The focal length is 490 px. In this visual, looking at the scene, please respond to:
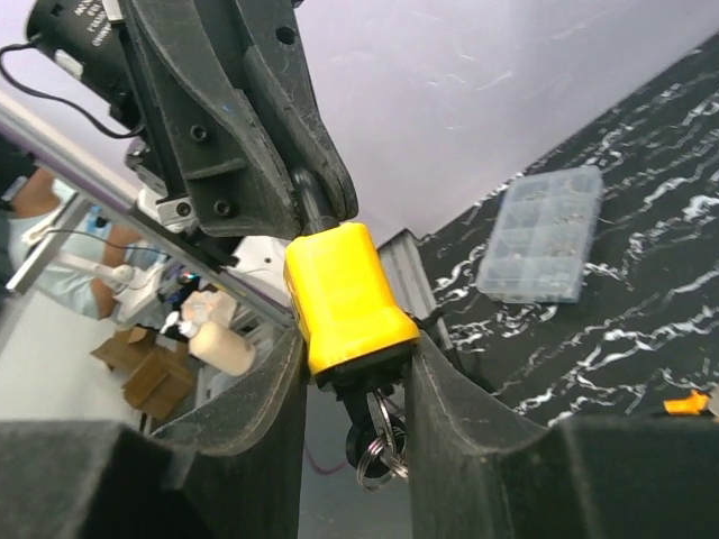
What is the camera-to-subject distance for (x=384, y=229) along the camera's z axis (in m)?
0.914

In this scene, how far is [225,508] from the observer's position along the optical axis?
0.201 feet

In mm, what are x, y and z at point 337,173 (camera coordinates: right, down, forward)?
(-6, -27, 140)

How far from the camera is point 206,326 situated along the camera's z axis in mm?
949

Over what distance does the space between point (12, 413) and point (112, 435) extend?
2.607 meters

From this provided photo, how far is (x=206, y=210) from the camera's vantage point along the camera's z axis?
192 millimetres

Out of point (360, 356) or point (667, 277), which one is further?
point (667, 277)

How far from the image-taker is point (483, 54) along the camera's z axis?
72.8 cm

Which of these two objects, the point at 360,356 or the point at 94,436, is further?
the point at 360,356

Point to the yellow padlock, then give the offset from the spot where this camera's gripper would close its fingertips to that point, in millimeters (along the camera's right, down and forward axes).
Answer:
(345, 295), offset (3, -13, -31)

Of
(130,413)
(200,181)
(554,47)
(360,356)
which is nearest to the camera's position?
(360,356)

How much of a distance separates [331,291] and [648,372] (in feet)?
1.688

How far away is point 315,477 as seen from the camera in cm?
72.5

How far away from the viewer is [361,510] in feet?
2.106

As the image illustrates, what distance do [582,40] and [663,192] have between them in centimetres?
27.6

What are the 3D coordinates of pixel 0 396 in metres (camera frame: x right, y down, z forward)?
(-1.554, 0.552, 2.092)

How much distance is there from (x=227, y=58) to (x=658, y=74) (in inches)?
31.06

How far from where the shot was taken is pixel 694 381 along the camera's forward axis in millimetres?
480
